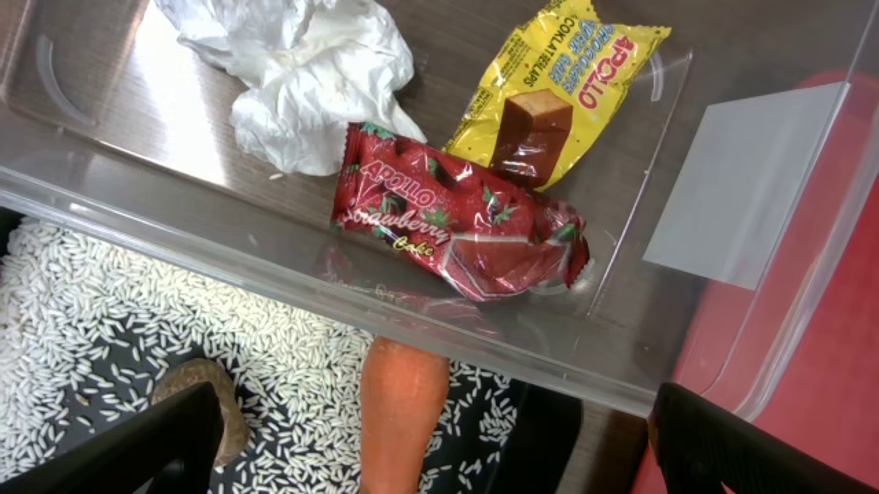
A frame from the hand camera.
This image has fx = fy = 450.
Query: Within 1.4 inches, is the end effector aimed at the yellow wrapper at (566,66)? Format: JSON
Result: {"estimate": false}
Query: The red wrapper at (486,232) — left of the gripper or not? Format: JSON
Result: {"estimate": false}
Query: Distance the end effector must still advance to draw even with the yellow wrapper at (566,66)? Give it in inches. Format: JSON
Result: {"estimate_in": 5.1}
